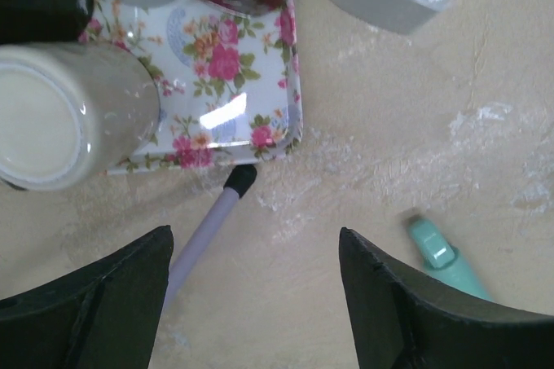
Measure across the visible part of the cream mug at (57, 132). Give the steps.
Real span: about 8.3 cm
Edge pixels: (55, 43), (59, 189)
Span in the image = sqrt((59 - 55)^2 + (189 - 43)^2) = 146 px
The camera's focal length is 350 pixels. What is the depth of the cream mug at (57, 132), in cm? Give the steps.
Distance = focal length * real span / span in the image = 350 * 8.3 / 146 = 19.9 cm
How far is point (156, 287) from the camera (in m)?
0.125
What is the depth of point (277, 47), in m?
0.249
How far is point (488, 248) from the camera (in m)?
0.292
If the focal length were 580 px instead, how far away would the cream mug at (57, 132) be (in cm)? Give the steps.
Distance = focal length * real span / span in the image = 580 * 8.3 / 146 = 33.0 cm
